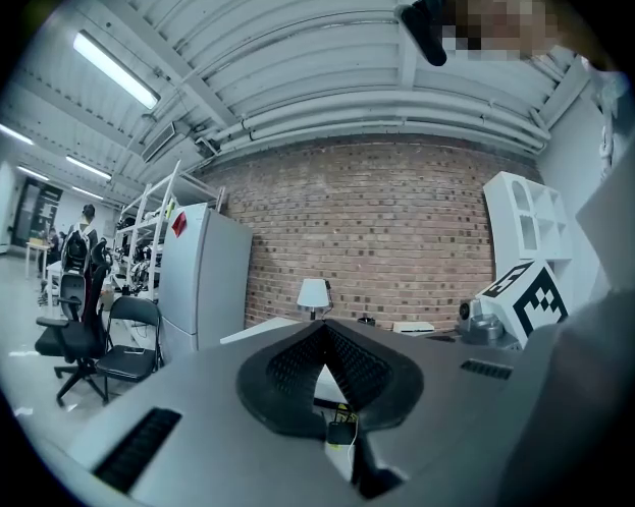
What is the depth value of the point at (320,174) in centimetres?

133.5

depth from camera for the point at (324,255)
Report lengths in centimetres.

122.0

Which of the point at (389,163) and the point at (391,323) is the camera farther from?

point at (389,163)

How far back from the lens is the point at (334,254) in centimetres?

119.8

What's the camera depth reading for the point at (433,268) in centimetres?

98.7

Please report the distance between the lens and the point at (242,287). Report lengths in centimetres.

123.4

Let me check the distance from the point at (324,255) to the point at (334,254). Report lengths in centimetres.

8.2

